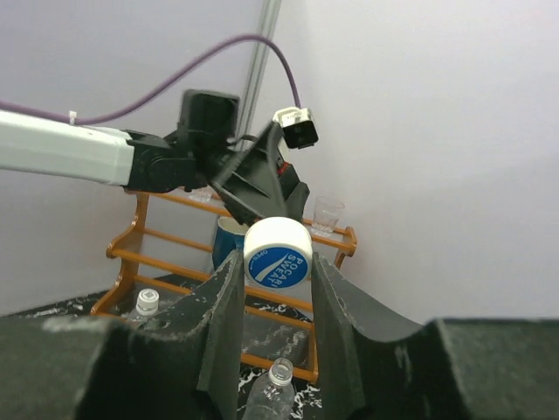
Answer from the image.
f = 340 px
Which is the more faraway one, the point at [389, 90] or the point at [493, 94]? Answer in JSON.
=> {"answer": "point at [389, 90]"}
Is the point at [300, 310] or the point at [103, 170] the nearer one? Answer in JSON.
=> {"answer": "point at [103, 170]"}
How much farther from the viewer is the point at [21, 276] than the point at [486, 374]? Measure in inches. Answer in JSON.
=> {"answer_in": 27.6}
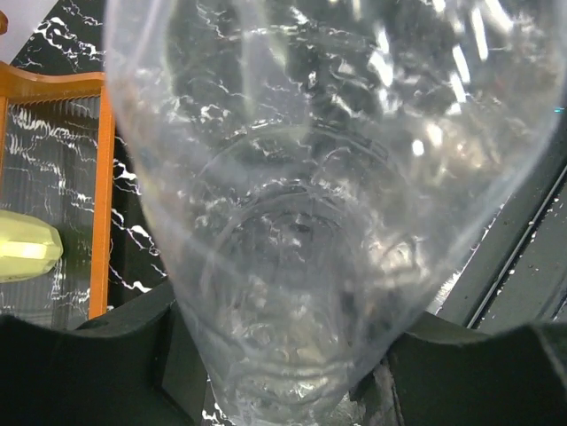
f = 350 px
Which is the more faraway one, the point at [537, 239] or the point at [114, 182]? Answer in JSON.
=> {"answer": "point at [114, 182]"}
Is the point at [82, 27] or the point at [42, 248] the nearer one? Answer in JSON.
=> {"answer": "point at [42, 248]"}
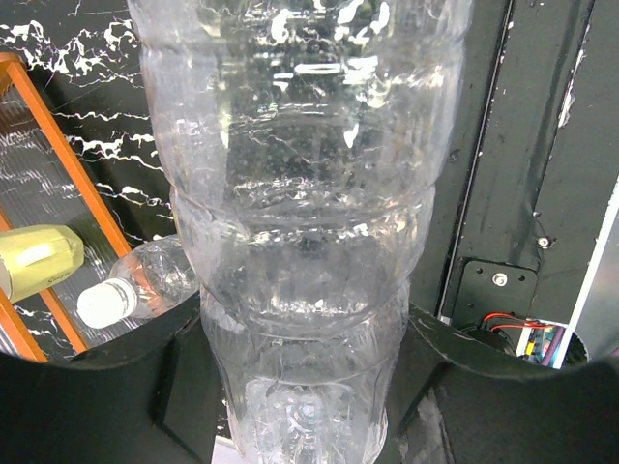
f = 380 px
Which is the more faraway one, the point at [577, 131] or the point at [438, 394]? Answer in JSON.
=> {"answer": "point at [577, 131]"}
